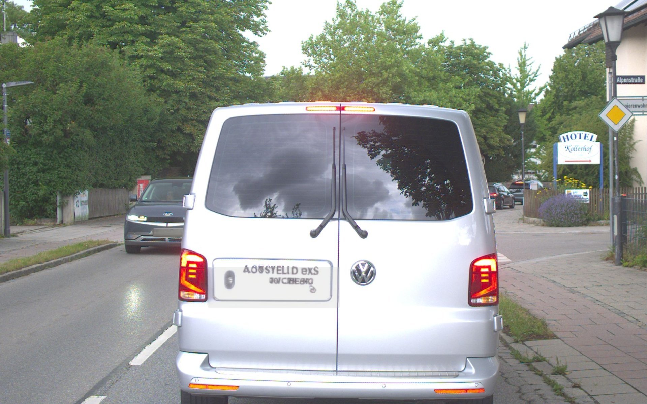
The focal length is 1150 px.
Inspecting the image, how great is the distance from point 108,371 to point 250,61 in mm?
43409

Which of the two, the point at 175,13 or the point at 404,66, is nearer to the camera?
the point at 175,13

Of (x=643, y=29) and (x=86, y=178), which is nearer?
(x=86, y=178)

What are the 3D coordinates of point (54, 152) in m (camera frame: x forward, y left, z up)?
(35.14, 8.12, 1.37)

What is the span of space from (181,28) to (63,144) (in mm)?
13934

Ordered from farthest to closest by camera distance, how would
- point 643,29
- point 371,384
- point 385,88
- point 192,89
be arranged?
1. point 385,88
2. point 192,89
3. point 643,29
4. point 371,384

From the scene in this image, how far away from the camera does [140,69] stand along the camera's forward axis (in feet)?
131

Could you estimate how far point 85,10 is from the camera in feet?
156

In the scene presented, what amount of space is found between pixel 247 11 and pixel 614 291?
38294 mm

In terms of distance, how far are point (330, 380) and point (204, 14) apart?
43795 millimetres

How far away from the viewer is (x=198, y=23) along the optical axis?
48286 millimetres

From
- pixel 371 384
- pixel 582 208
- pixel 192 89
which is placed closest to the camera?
pixel 371 384

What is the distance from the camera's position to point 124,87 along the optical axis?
3579cm

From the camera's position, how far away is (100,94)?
1393 inches

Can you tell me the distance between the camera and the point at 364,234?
611 cm

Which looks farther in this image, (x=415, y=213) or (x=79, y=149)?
(x=79, y=149)

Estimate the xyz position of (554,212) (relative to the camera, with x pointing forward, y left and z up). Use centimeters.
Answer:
(3502, -706, -43)

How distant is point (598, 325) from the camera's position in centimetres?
1178

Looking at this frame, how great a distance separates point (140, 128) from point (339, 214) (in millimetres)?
37974

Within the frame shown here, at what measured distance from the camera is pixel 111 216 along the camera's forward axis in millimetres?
40689

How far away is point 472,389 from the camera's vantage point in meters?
6.08

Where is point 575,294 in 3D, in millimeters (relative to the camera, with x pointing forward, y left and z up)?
(14494, -3185, -1208)

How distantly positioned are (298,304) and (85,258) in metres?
16.6
